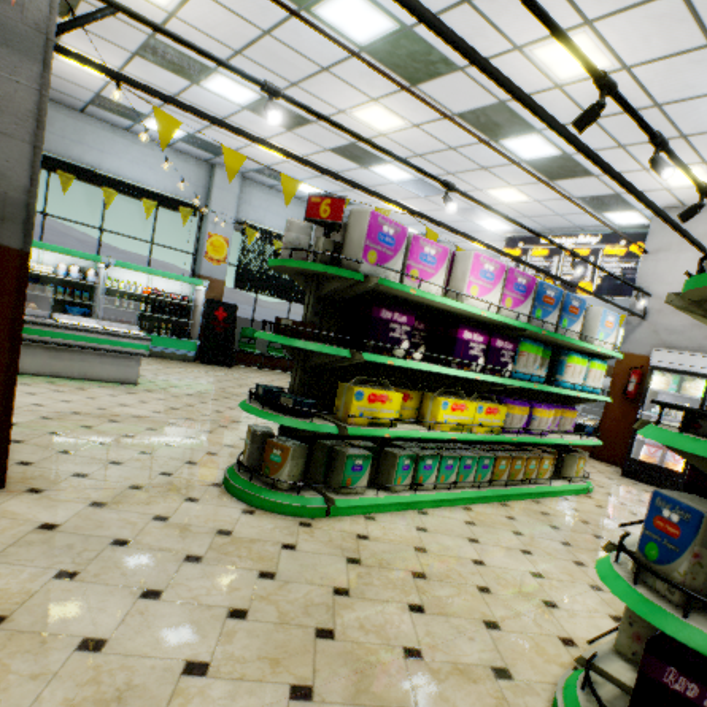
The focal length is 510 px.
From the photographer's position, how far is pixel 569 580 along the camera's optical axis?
3.47m

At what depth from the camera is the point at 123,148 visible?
12912mm

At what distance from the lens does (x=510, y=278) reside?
16.2 feet

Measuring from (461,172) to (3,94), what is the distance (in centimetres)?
832

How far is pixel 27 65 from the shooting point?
338cm

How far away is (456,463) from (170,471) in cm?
264

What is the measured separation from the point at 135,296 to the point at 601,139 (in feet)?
34.7

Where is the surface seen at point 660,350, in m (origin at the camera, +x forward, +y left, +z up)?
(8.18, -5.22, 0.04)

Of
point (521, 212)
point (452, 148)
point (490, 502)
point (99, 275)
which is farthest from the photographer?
point (99, 275)

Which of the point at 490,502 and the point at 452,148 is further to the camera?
the point at 452,148

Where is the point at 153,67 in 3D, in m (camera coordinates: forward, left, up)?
(9.10, 3.12, 4.48)

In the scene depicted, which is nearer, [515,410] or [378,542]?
[378,542]

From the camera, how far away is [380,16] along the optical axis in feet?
20.3

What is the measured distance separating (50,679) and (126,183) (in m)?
12.8

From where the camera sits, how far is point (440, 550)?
3.67 metres

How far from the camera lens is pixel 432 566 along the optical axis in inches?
132

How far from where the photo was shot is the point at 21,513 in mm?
3221

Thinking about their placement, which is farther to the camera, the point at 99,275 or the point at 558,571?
the point at 99,275

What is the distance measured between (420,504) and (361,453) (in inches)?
34.2

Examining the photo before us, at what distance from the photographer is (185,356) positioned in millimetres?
13272

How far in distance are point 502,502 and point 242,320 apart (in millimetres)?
20032

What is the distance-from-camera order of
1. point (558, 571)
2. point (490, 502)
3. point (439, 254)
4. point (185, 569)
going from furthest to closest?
point (490, 502)
point (439, 254)
point (558, 571)
point (185, 569)

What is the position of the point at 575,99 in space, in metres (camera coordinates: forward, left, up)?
(6.71, -2.91, 3.24)
